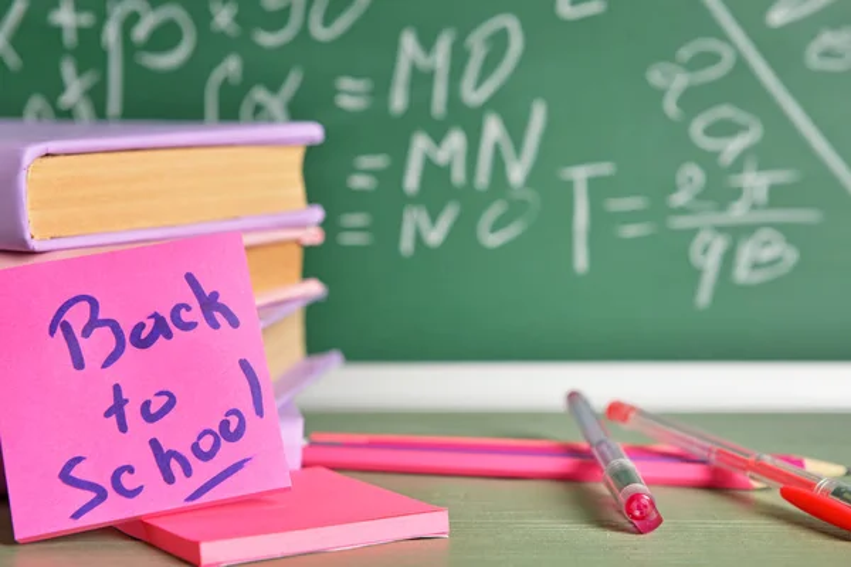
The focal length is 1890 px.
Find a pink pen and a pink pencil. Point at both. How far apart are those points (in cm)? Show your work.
Pink pen: at (616, 468), depth ~ 55.7 cm
Pink pencil: at (545, 445), depth ~ 61.6 cm
Offset in the image plane ~ 1.7 cm
Depth offset = 61.6 - 55.7 = 5.9 cm
Distance = sqrt(offset in the image plane**2 + depth offset**2) = sqrt(1.7**2 + 5.9**2) = 6.1 cm
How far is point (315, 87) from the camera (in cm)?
68.8
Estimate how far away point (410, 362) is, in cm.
69.8
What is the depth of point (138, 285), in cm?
53.9
